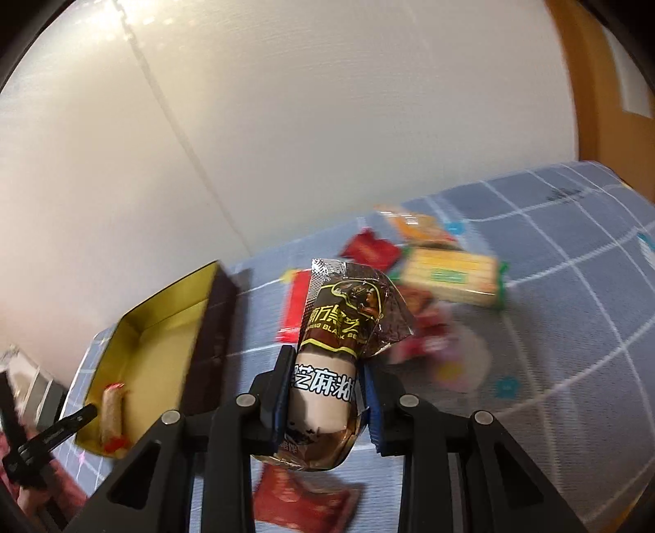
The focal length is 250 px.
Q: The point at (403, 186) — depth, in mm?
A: 372 mm
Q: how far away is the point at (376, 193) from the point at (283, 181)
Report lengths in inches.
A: 5.9 in
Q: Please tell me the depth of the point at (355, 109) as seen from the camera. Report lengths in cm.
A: 29.4 cm
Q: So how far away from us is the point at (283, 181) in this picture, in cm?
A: 36.5 cm
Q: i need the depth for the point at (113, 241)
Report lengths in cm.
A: 40.6 cm
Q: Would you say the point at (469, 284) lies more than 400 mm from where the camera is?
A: No
